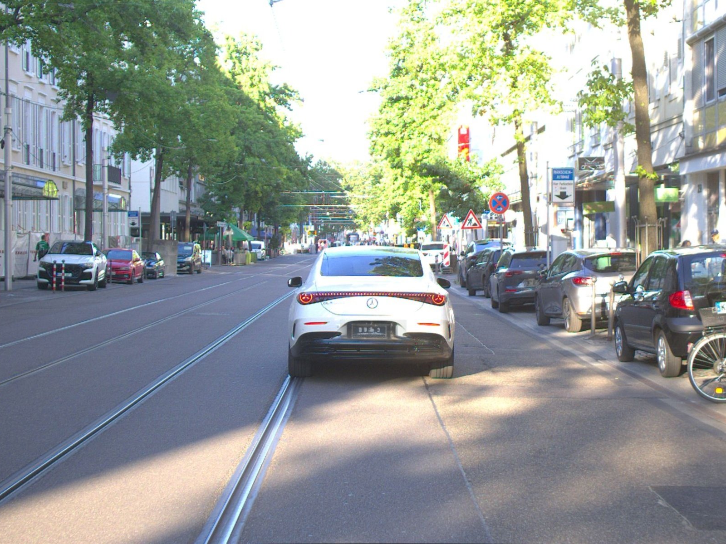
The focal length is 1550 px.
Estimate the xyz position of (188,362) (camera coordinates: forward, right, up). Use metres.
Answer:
(19.45, -2.18, -1.13)

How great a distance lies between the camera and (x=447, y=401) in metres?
15.0

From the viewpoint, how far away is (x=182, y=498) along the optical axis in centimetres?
909

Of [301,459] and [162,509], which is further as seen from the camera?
[301,459]

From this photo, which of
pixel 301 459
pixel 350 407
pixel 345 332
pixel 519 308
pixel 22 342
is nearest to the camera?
pixel 301 459

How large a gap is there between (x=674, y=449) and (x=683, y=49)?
103 ft

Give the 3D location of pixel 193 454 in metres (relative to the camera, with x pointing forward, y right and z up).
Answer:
(11.00, -1.20, -1.28)

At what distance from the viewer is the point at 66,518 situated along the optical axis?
27.6 feet

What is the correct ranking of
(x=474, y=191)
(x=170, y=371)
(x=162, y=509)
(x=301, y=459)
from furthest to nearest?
(x=474, y=191)
(x=170, y=371)
(x=301, y=459)
(x=162, y=509)

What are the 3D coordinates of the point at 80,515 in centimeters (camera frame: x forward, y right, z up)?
(850, -154, -132)

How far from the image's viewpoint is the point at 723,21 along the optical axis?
1449 inches

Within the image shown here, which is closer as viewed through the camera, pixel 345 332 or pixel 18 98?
pixel 345 332

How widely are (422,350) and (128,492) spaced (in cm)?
672

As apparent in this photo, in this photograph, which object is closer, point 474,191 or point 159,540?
point 159,540

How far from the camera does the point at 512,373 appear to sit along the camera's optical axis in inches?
720

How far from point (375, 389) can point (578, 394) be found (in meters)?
2.12

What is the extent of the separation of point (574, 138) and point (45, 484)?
58551mm

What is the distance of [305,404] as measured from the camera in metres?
14.5

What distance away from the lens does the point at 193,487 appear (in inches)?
377

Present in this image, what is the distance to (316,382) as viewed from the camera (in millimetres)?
16621

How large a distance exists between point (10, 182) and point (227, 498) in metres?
53.0

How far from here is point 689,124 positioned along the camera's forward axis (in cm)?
4030

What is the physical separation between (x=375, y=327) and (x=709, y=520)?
24.6 ft
